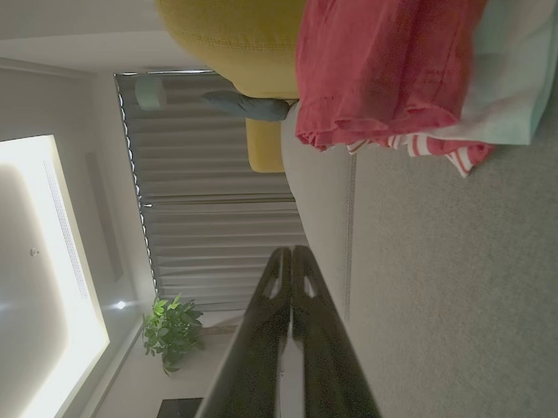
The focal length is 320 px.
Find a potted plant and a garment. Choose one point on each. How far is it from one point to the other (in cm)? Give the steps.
Potted plant: at (171, 332), depth ≈ 348.2 cm
Garment: at (388, 54), depth ≈ 14.5 cm
Offset across the image ≈ 175.7 cm
Depth offset = 348.2 - 14.5 = 333.7 cm
Total distance = sqrt(offset across the image^2 + depth offset^2) = sqrt(175.7^2 + 333.7^2) = 377.1 cm
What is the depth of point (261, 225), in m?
4.033
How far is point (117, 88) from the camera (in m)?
3.414
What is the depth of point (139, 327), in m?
4.135
